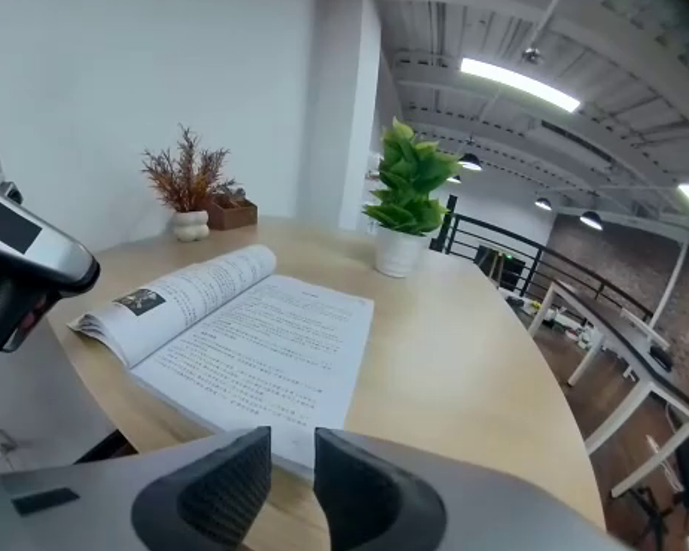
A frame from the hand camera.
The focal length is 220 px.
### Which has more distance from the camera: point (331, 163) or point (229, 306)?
point (331, 163)

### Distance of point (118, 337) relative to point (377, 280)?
411 mm

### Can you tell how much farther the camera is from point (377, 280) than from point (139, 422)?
353 mm

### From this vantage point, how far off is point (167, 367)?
140 mm

